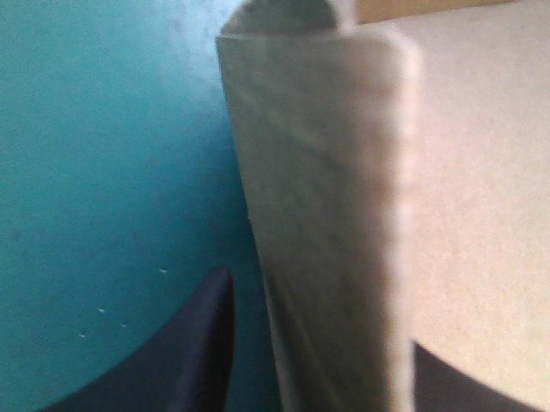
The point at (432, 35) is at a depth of 14.8 centimeters.
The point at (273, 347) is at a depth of 16.5 centimeters.
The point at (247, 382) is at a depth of 17.9 centimeters.
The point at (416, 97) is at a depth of 15.1 centimeters.
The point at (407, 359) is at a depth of 7.2 centimeters.
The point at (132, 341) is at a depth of 17.4 centimeters.
